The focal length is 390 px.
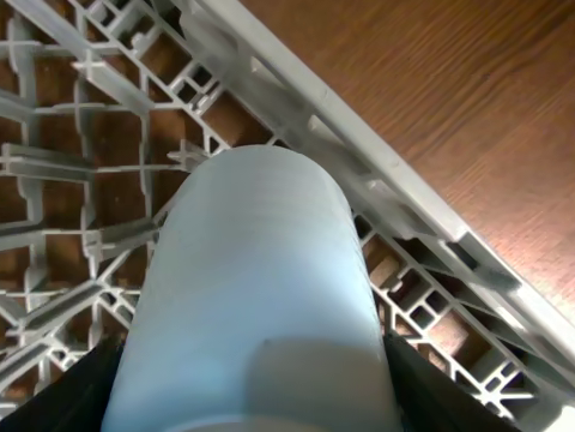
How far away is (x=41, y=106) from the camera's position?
0.227m

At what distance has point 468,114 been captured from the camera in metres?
0.251

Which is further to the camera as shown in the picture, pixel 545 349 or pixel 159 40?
pixel 159 40

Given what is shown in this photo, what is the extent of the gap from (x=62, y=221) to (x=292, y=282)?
20.7cm

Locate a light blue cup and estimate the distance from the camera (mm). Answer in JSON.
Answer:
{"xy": [254, 313], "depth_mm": 73}

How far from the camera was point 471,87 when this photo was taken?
0.250 meters

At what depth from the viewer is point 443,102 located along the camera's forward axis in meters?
0.249

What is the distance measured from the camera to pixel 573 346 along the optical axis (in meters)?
0.163

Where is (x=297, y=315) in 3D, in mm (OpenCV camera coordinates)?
(2, 19, 75)

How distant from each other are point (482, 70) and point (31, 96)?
279mm

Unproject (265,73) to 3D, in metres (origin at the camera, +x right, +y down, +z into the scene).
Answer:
(-0.010, -0.060, 0.164)

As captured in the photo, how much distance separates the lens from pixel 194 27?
0.599ft

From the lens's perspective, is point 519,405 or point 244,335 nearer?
point 244,335

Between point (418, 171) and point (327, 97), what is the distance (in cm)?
12.2

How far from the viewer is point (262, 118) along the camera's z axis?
229mm

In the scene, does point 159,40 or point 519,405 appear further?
point 519,405

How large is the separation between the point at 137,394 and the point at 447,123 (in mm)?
239

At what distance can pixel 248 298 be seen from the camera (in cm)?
7.6
